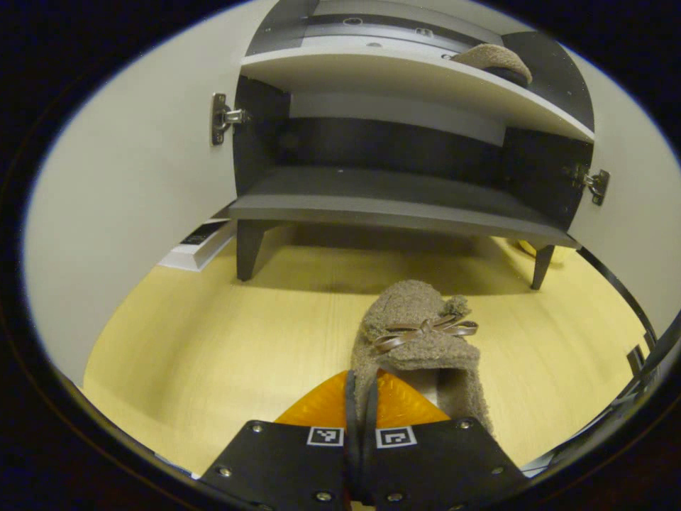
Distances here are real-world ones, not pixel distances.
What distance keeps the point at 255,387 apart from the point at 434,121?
0.45m

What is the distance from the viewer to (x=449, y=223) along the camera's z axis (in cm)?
17.3

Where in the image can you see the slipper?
[422, 341]

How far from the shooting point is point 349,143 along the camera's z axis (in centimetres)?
31.5

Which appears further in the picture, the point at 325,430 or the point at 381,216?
the point at 381,216

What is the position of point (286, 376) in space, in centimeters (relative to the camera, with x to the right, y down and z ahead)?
(-4.8, 11.6, 16.4)

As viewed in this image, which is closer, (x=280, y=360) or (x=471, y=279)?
(x=280, y=360)

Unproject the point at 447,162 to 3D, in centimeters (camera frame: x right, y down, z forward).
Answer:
(17.8, -18.1, 32.3)

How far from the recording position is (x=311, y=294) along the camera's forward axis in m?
0.25

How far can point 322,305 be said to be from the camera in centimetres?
23.6

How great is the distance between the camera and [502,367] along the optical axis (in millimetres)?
157

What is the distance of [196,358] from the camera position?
167 mm

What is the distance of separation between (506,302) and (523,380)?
12.5 centimetres

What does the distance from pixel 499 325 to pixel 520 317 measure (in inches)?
1.72

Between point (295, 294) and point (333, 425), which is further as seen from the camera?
point (295, 294)

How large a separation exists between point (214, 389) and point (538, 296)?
0.42 m

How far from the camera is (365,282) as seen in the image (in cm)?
26.6

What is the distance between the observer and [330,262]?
0.30m
